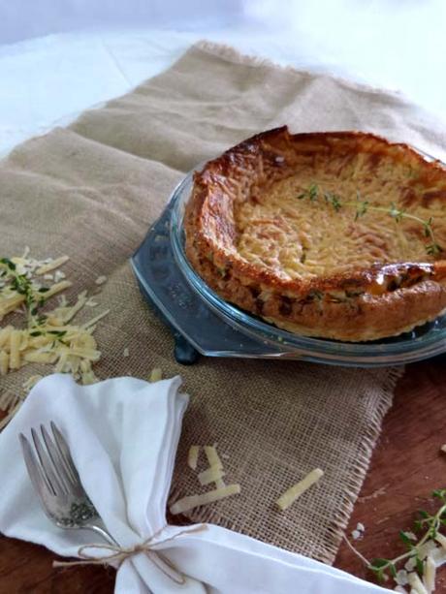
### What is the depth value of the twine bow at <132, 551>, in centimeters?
The twine bow at <132, 551> sits about 49.4 centimeters away.

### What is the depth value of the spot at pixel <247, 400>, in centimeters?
The spot at pixel <247, 400> sits about 59.1 centimeters away.

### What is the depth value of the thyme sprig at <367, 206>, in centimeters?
The thyme sprig at <367, 206> sits about 66.7 centimeters away.

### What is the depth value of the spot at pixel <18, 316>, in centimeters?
The spot at pixel <18, 316> sits about 66.2 centimeters away.

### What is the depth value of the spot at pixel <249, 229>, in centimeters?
The spot at pixel <249, 229> sits about 64.3 centimeters away.

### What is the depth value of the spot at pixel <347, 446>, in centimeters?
The spot at pixel <347, 446> sits about 56.5 centimeters away.

